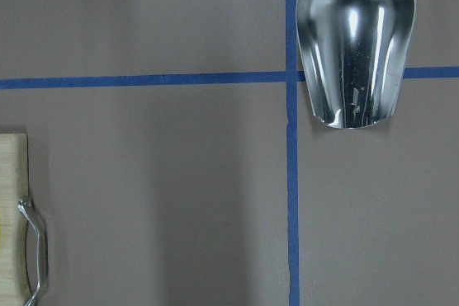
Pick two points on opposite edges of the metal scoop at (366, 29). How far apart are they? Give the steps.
Real size ≈ 9.5 cm
Opposite edges: (297, 29), (412, 29)
Apparent size = 412 − 297 = 115 px
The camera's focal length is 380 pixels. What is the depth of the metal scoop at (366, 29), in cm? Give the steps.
Depth = focal length × real size ÷ apparent size = 380 × 9.5 ÷ 115 = 31.4 cm
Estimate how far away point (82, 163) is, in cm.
37.4
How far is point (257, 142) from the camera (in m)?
0.36
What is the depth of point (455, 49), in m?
0.35
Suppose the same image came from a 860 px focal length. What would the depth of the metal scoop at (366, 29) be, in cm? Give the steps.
Depth = focal length × real size ÷ apparent size = 860 × 9.5 ÷ 115 = 71.0 cm
